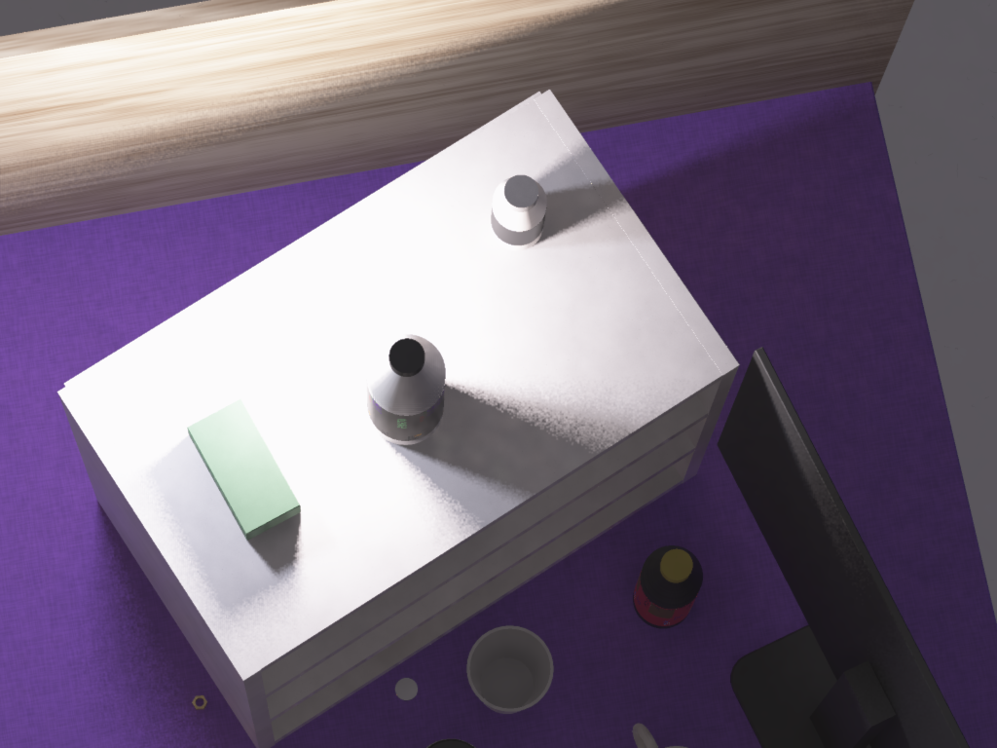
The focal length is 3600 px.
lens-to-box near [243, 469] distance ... 3.10 m
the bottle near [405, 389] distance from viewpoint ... 2.99 m
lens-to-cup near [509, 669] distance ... 3.54 m
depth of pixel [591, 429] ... 3.14 m
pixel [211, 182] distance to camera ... 3.60 m
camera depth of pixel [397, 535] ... 3.12 m
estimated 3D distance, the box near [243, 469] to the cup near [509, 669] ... 0.54 m
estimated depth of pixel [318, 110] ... 3.44 m
